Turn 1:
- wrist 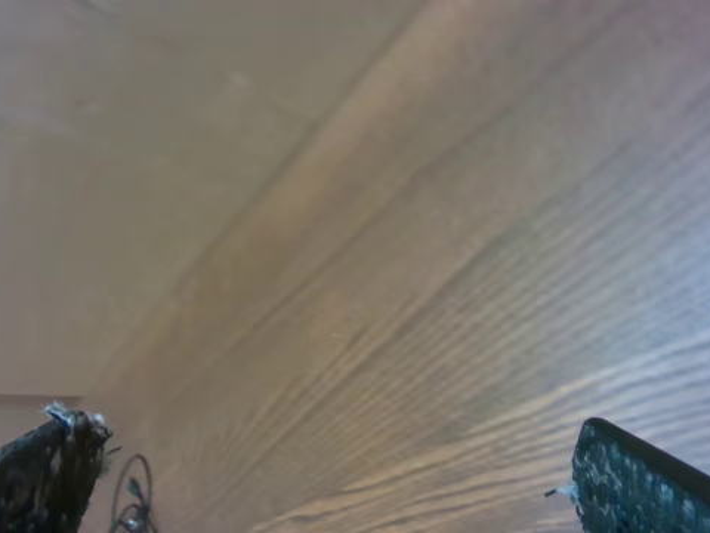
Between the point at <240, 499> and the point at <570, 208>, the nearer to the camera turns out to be the point at <570, 208>.
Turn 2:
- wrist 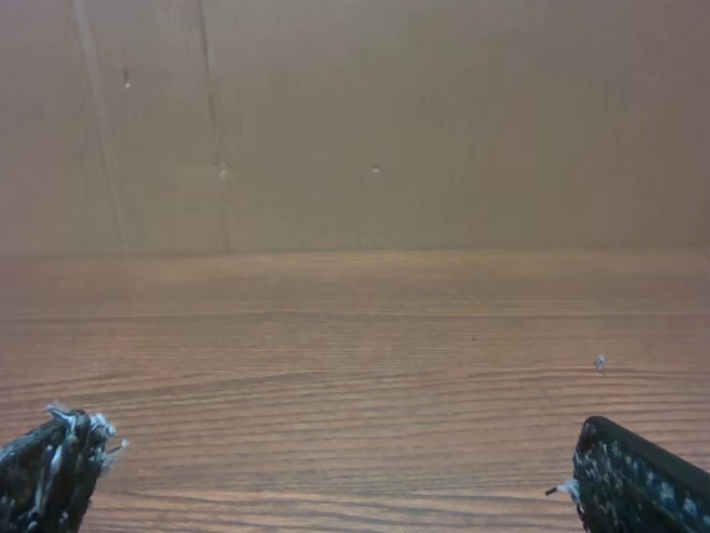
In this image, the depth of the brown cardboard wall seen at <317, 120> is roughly 0.568m.
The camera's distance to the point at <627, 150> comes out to 0.588m.
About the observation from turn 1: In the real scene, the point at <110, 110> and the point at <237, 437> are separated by 0.386m, point to point.
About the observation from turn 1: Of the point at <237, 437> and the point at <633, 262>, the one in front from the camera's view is the point at <633, 262>.
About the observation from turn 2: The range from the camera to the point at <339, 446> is 0.333m.
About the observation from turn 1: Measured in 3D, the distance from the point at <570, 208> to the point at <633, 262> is 0.057m.
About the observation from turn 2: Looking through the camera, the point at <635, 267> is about 0.582m away.
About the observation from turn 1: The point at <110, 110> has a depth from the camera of 0.473m.
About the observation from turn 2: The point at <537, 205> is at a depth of 0.615m.
